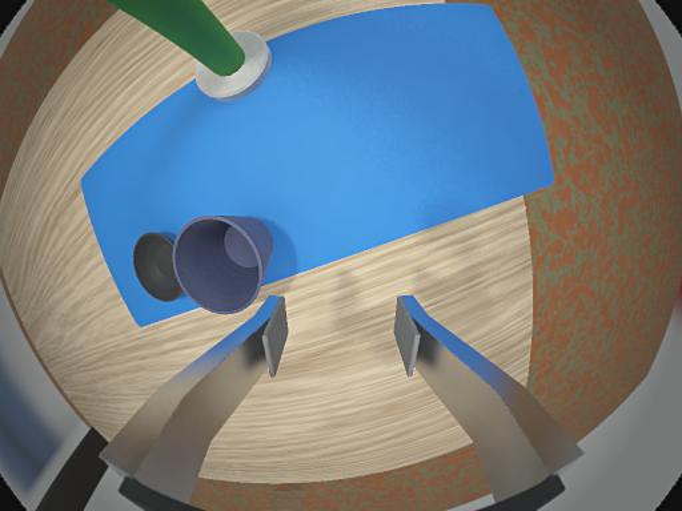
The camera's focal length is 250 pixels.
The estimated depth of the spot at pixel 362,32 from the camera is 8.1 in.
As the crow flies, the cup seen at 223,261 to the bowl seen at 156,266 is 4.7 in.
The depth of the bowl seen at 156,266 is 11.0 in.
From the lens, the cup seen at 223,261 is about 10.4 in away.
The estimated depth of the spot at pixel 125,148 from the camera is 9.3 in.
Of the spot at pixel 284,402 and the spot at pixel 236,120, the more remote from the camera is the spot at pixel 284,402.
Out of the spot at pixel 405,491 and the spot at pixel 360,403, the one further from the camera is the spot at pixel 405,491.
